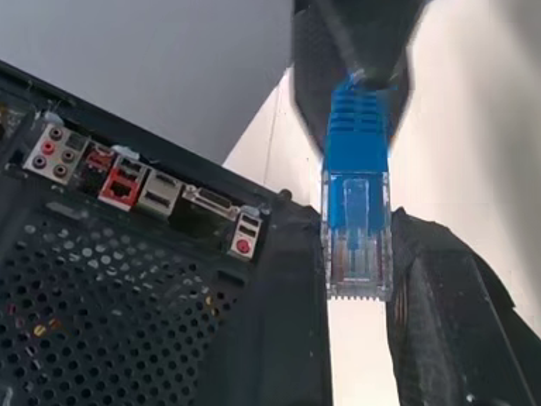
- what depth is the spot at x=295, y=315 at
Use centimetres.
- 6.8 cm
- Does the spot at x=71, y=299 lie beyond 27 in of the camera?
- no
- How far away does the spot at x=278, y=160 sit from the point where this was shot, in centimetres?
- 50.1 cm
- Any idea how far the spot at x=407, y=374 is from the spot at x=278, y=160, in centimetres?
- 42.9 cm
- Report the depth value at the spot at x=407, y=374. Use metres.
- 0.078 m
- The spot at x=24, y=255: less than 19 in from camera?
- yes
